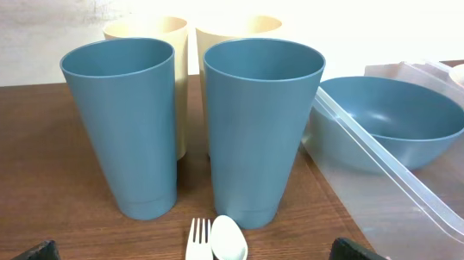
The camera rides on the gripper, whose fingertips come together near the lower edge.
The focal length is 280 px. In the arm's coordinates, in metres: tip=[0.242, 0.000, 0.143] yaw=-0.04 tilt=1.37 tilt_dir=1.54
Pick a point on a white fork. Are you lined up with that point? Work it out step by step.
White fork: pixel (197, 245)
Going straight down, the gripper lands: below the picture
Gap right in the picture ≈ -0.004 m
Gap up in the picture ≈ 0.105 m
Picture right, in the arm's axes = (cos(yaw), sin(yaw)) = (cos(-0.04), sin(-0.04)) = (0.999, -0.040)
Picture up, in the arm's axes = (-sin(yaw), cos(yaw)) = (0.040, 0.999)
Move = gap right · picture right + gap up · picture up = -0.004 · (0.999, -0.040) + 0.105 · (0.040, 0.999) = (0.000, 0.105) m
Goal = tip + move = (0.242, 0.000) + (0.000, 0.105) = (0.242, 0.105) m
Distance to move = √(0.000² + 0.105²) = 0.105 m
Lined up (within 0.02 m)? 0.105 ≥ 0.02, so no
